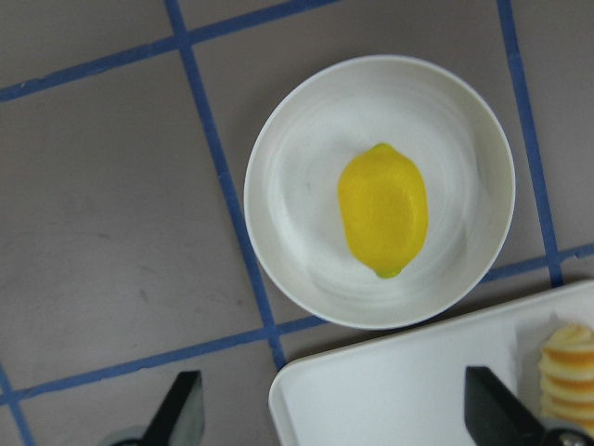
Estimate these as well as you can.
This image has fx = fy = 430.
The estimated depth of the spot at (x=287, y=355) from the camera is 36.8 centimetres.
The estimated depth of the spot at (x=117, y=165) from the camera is 33.8 centimetres.
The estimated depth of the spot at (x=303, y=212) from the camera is 34.0 centimetres.
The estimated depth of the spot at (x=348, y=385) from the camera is 37.0 centimetres.
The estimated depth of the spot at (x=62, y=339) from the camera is 36.6 centimetres.
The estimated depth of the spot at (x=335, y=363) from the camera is 36.6 centimetres.
